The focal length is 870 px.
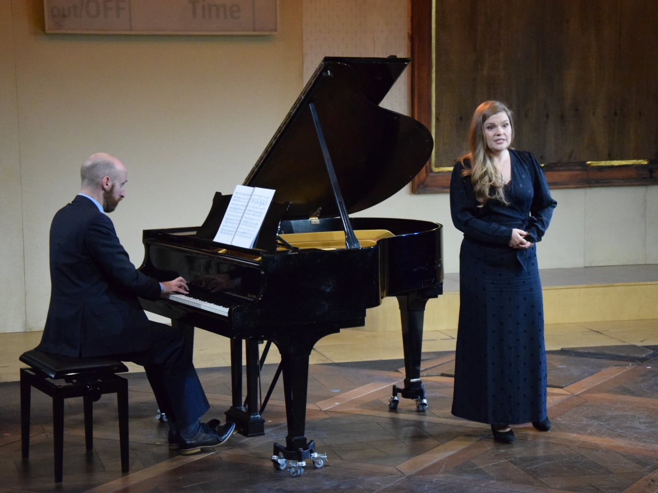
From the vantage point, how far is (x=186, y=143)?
6.09 metres

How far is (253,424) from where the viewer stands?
379cm

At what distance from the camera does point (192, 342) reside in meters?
4.06

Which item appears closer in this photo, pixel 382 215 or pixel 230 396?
pixel 230 396

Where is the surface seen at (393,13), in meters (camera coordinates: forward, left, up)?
(6.35, -0.47, 1.71)

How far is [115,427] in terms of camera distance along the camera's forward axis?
397 centimetres

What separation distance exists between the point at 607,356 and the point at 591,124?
244 cm

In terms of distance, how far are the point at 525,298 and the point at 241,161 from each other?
10.1 feet

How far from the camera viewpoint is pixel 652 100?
706 centimetres

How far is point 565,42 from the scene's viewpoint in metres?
6.81

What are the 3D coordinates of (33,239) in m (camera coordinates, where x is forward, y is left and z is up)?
(5.93, 2.03, 0.05)

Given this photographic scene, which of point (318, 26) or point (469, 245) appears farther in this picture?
point (318, 26)

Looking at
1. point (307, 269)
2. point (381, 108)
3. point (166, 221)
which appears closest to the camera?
point (307, 269)

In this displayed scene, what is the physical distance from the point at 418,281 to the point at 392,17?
10.4 ft

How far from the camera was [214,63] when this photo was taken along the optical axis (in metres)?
6.05

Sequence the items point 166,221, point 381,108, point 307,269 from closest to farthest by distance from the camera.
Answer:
point 307,269, point 381,108, point 166,221

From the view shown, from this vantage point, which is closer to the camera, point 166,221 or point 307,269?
point 307,269

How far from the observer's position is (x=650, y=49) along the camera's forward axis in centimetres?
697

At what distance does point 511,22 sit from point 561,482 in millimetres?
4350

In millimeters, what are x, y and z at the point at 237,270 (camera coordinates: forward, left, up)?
(3377, 356, -93)

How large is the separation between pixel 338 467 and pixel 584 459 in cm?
100

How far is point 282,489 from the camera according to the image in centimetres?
320

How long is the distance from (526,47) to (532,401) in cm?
383
